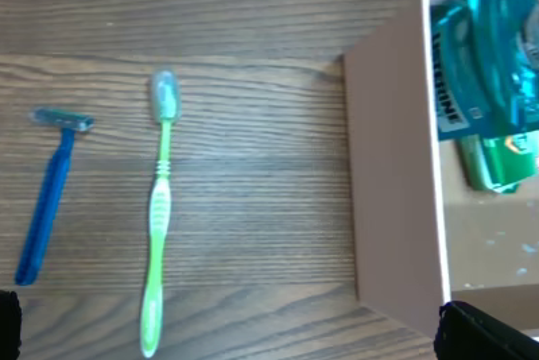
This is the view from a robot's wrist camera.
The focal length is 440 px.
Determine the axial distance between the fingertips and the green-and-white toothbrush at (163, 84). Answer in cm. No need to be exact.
21 cm

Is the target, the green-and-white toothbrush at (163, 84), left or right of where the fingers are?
Left

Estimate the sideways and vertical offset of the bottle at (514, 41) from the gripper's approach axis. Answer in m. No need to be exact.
Right by 0.13 m; up by 0.04 m

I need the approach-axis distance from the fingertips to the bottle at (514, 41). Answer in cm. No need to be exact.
12 cm

